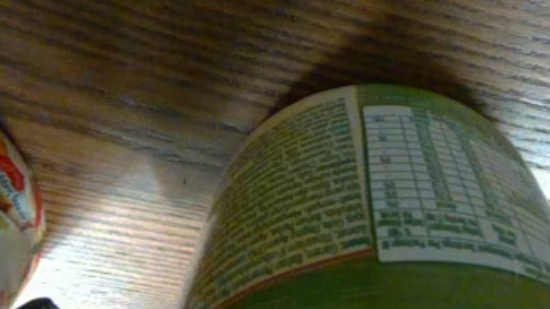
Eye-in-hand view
far object pixel (208, 137) vs pixel (517, 257) = pixel (208, 137)
far object pixel (103, 177) vs pixel (271, 30) = pixel (103, 177)
camera-to-pixel (26, 238) distance (cm) = 11.4
estimated depth of pixel (185, 54) (cm) = 10.0
pixel (27, 74) depth (from camera) (cm) = 10.7
pixel (26, 238) → pixel (271, 30) length (cm) = 6.8
pixel (27, 74) → pixel (208, 137) length (cm) = 3.7
Euclidean distance pixel (517, 257) to pixel (103, 177) (cm) = 8.9
